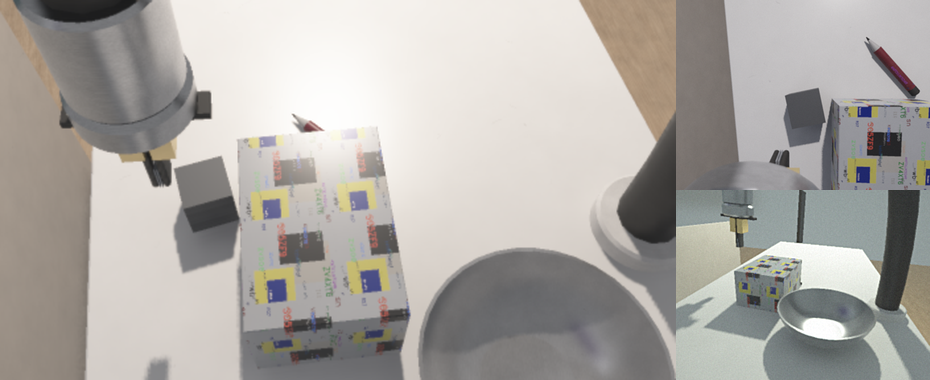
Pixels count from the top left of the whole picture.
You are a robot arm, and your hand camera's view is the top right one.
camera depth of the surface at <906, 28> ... 10.2 inches.
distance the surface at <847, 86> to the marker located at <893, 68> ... 2.6 inches.
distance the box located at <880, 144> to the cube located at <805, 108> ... 3.7 inches.
